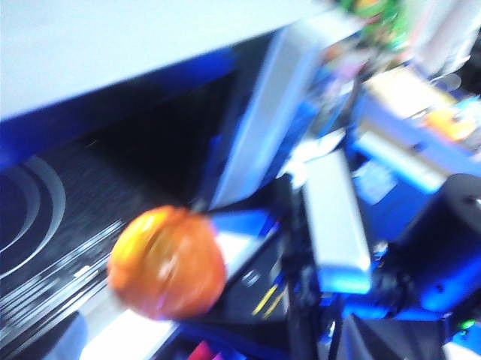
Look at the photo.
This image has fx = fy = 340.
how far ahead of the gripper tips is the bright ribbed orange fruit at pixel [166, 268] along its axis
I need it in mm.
Roughly 85 millimetres.
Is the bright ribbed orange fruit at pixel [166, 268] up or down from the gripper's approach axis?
The gripper should go down.
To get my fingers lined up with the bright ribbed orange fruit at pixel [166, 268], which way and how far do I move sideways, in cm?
From here, 3.9 centimetres left.
